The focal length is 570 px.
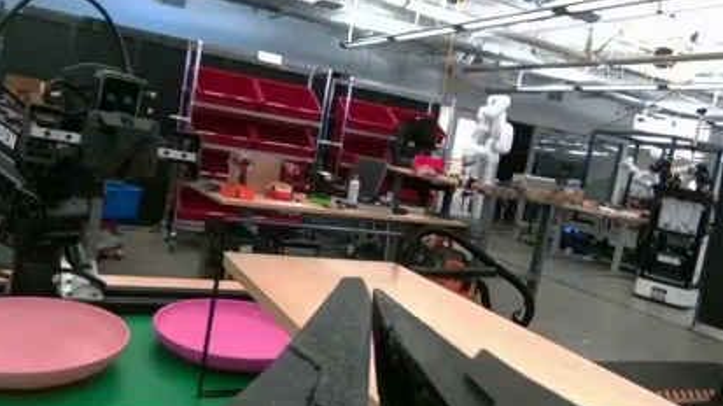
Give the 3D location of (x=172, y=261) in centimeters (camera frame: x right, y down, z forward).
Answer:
(-121.8, 37.6, 354.1)

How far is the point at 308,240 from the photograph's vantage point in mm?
3146

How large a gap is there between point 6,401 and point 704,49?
5934mm

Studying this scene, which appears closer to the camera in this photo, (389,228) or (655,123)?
(389,228)

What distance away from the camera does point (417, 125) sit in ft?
14.990

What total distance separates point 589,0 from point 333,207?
291.9 centimetres

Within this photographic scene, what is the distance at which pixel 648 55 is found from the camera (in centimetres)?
526.8

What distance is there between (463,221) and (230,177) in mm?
1508

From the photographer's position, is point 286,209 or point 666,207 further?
point 666,207

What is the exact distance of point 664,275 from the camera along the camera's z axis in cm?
521.3

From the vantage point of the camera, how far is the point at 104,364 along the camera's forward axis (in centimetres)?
51.0

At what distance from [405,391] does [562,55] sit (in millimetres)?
5850

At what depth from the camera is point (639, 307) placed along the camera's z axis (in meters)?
4.768

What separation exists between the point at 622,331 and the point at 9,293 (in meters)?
4.026

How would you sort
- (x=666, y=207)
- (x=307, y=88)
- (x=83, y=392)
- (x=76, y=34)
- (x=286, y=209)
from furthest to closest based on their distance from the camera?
(x=666, y=207), (x=307, y=88), (x=76, y=34), (x=286, y=209), (x=83, y=392)

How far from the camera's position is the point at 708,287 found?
4.217 meters

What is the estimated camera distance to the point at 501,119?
356.6 cm

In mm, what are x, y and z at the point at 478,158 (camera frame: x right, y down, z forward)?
(712, -277, 3597)

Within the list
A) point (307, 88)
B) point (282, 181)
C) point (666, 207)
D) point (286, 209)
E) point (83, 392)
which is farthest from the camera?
point (666, 207)

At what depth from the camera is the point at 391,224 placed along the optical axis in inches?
137.39

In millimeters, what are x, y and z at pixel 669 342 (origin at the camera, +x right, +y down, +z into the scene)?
(2013, 916, 3937)

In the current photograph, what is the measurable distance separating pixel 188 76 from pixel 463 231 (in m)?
2.251

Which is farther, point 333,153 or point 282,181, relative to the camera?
point 333,153
